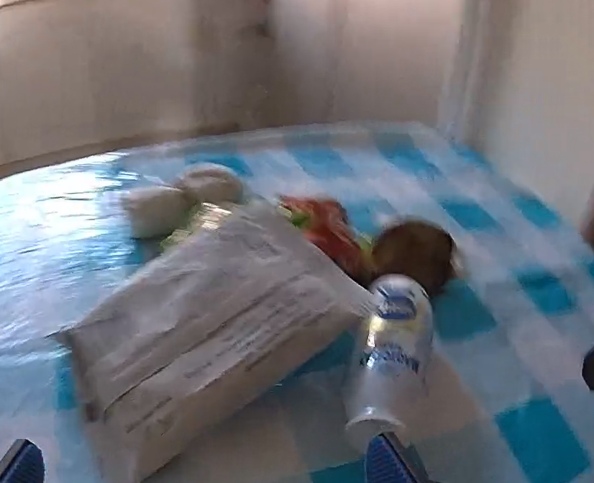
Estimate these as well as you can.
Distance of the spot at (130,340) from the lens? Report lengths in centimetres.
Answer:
19.1
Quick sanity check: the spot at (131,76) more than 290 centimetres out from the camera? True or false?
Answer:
false
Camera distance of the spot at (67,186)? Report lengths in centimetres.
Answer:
37.6
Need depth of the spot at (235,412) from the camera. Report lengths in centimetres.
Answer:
18.0
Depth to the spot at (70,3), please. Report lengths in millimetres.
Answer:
1283
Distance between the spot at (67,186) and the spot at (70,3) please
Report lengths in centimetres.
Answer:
135.4
